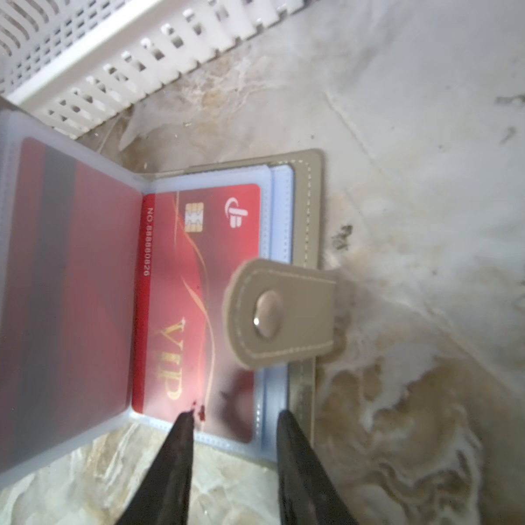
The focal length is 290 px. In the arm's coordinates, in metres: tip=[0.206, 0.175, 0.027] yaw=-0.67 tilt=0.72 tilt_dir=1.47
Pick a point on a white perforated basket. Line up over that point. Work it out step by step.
White perforated basket: at (139, 58)
Spot straight below the gripper: (245, 421)
Gap right in the image ≈ -0.035 m
Gap up in the image ≈ 0.125 m
Image right, in the arm's axes = (cos(yaw), sin(yaw)) = (cos(-0.67), sin(-0.67)) = (0.784, -0.621)
Image up, in the arm's axes = (-sin(yaw), cos(yaw)) = (0.621, 0.784)
Move = gap right * image right + gap up * image up = -0.035 * (0.784, -0.621) + 0.125 * (0.621, 0.784) = (0.050, 0.120) m
Goal = tip + move = (0.206, 0.175) + (0.050, 0.120) = (0.256, 0.295) m
Distance to move = sqrt(0.050^2 + 0.120^2) = 0.130 m
Lined up to begin with (within 0.02 m)? 0.130 >= 0.02, so no
